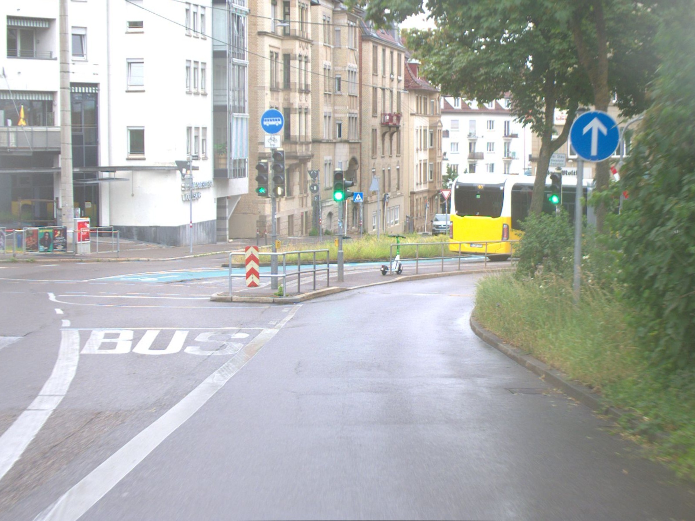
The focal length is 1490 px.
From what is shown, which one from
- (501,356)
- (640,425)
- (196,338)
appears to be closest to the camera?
(640,425)

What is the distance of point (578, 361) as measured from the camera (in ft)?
51.0

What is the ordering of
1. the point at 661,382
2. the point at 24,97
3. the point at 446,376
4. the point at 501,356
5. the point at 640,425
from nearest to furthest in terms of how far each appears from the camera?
the point at 640,425
the point at 661,382
the point at 446,376
the point at 501,356
the point at 24,97

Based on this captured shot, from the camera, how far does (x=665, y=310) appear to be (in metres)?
13.7

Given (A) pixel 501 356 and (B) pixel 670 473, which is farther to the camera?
(A) pixel 501 356

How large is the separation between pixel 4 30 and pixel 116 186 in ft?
31.6

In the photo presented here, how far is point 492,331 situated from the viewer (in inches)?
876

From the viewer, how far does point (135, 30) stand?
71115 millimetres

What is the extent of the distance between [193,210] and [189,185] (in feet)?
4.25

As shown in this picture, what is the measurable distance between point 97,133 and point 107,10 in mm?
5776

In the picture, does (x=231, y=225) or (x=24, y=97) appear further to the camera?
(x=231, y=225)

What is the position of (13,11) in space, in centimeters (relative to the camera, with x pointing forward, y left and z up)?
(6580, 1473, 1094)

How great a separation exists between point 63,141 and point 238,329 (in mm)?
45974

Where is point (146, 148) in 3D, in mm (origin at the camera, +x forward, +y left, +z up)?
(77228, 10427, 5754)

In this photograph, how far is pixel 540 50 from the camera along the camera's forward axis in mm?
27348

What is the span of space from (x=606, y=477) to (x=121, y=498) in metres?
3.05

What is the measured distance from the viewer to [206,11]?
7356 centimetres

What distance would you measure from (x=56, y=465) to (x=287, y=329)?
13.1m

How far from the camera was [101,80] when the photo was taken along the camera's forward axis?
70.3 m

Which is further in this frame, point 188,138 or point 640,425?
point 188,138

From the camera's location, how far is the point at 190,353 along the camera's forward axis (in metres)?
18.9

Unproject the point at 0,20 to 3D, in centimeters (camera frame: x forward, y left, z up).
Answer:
(6546, 1524, 1048)

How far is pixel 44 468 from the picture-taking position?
9.87m
